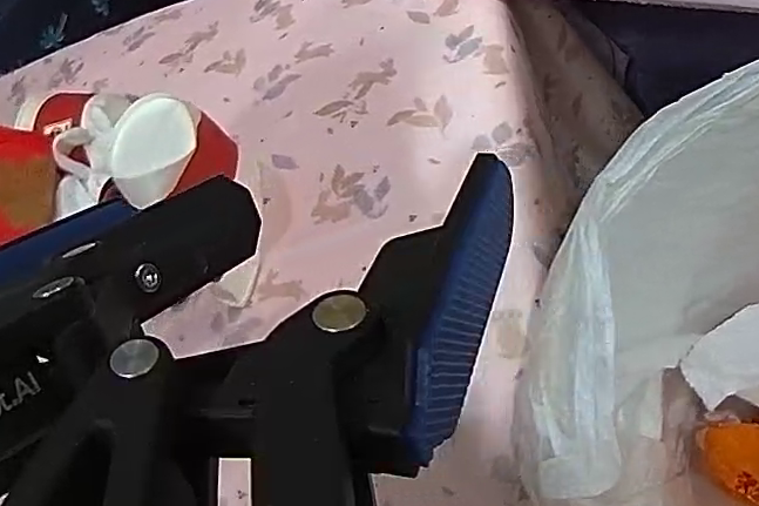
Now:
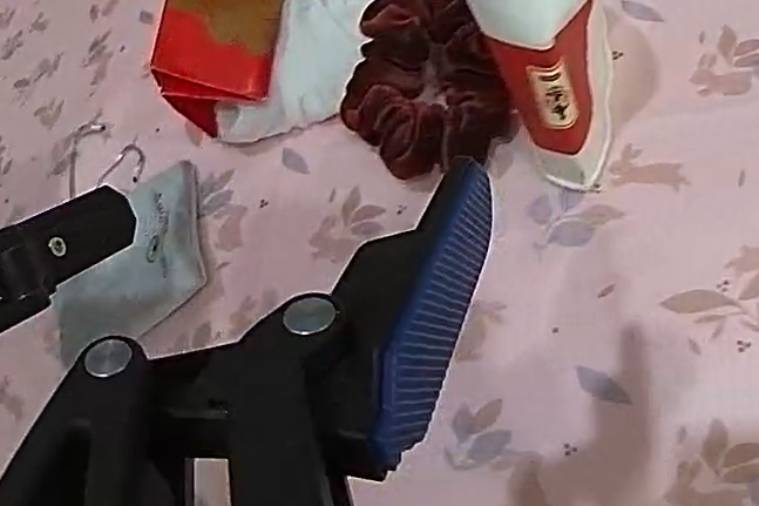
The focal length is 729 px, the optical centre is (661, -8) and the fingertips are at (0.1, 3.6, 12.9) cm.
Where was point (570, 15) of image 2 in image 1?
[169, 189]
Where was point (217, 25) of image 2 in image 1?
[13, 216]
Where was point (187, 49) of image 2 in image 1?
out of view
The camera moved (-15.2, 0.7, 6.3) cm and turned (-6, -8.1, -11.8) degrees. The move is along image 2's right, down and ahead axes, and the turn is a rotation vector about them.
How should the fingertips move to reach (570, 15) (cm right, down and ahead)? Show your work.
Same point in image 1: (169, 189)
Lens distortion: too large to triangulate
Depth by eye ≈ 21.5 cm
Right of the camera = (x − centre x) × depth / focal length = (570 − 661) × 21.5 / 729 = -2.7 cm
Down from the camera = (y − centre y) × depth / focal length = (15 − (-8)) × 21.5 / 729 = 0.7 cm
Offset = (right, down, depth) − fingertips = (-2.7, 0.7, 21.5) − (0.1, 3.6, 12.9) = (-2.8, -2.9, 8.6) cm
Is that point where the fingertips would close? no
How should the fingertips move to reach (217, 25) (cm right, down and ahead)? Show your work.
Same point in image 1: (13, 216)
Lens distortion: too large to triangulate
Depth by eye ≈ 26.5 cm
Right of the camera ≈ -18.7 cm
Down from the camera ≈ 1.4 cm
Offset = (right, down, depth) − fingertips = (-18.7, 1.4, 26.5) − (0.1, 3.6, 12.9) = (-18.8, -2.2, 13.6) cm
Is that point where the fingertips would close? no
